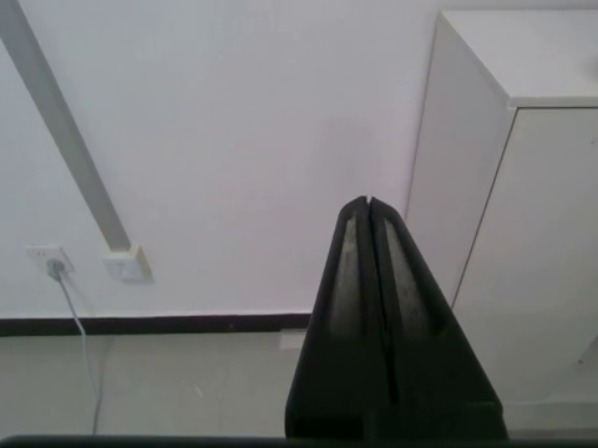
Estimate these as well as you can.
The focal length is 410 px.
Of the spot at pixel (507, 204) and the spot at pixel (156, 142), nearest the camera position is the spot at pixel (507, 204).
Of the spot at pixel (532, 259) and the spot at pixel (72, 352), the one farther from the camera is the spot at pixel (72, 352).
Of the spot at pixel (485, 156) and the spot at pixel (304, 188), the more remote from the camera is the spot at pixel (304, 188).
